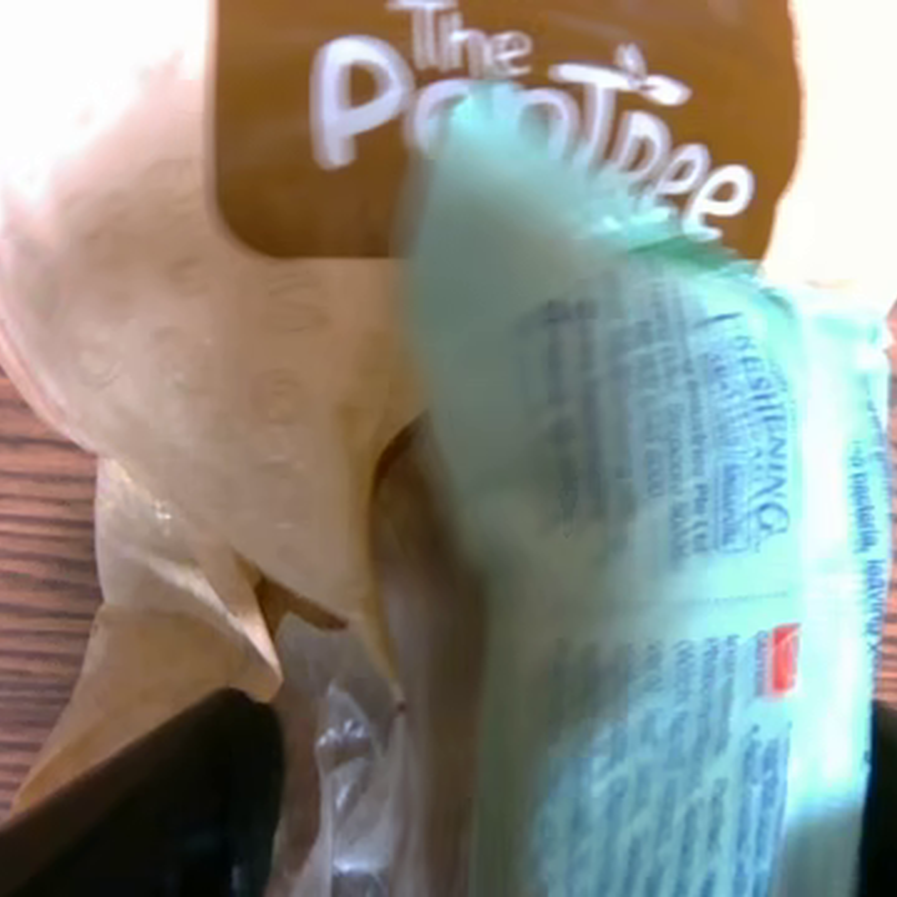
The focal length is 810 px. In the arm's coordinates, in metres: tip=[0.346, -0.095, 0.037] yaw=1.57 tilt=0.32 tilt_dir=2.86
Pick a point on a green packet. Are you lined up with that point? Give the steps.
Green packet: pixel (656, 389)
Spot straight below the gripper: (520, 607)
Error right in the picture ≈ 0.007 m
Error up in the picture ≈ 0.043 m
Picture right, in the arm's axes = (cos(yaw), sin(yaw)) = (cos(1.57), sin(1.57)) = (0.001, 1.000)
Picture up, in the arm's axes = (-sin(yaw), cos(yaw)) = (-1.000, 0.001)
Move = error right · picture right + error up · picture up = 0.007 · (0.001, 1.000) + 0.043 · (-1.000, 0.001) = (-0.043, 0.007) m
Target = tip + move = (0.346, -0.095) + (-0.043, 0.007) = (0.303, -0.088) m
Length of the move = √((-0.043)² + 0.007²) = 0.044 m
Lined up (within 0.02 m)? 0.044 ≥ 0.02, so no
